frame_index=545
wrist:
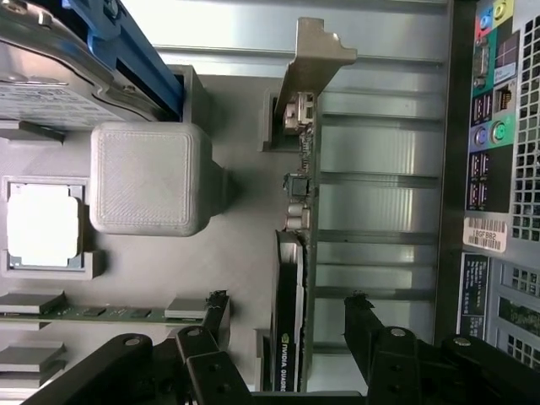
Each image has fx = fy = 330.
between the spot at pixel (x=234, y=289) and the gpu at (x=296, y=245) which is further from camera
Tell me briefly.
The spot at pixel (x=234, y=289), by depth.

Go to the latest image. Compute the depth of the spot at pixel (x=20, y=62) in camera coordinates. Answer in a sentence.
That's 9.9cm.

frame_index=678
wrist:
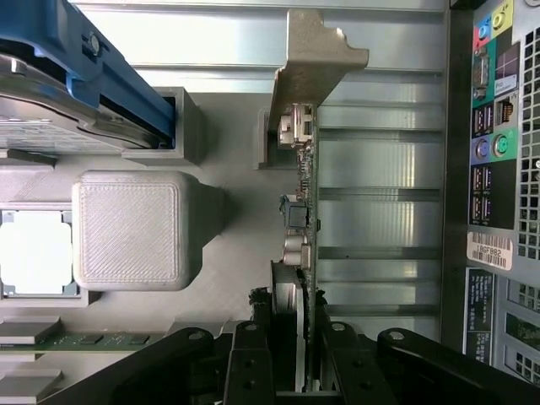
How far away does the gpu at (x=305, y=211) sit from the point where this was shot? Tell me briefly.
Around 14.1cm.

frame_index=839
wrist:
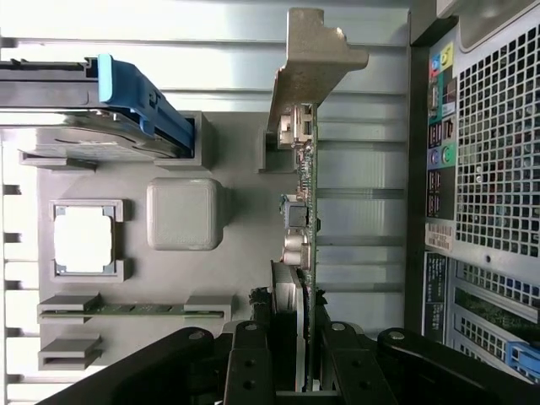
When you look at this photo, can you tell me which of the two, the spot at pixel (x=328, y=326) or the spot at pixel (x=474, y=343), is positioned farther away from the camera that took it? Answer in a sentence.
The farther one is the spot at pixel (x=474, y=343).

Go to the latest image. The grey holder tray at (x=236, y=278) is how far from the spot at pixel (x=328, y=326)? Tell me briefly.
16.8cm

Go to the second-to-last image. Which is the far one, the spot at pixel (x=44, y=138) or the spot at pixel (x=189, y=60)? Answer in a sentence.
The spot at pixel (x=189, y=60) is farther.

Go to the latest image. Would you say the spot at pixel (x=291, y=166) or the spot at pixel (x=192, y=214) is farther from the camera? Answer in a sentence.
The spot at pixel (x=291, y=166) sits farther back.

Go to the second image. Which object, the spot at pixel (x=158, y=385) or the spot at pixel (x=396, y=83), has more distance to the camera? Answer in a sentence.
I think the spot at pixel (x=396, y=83).

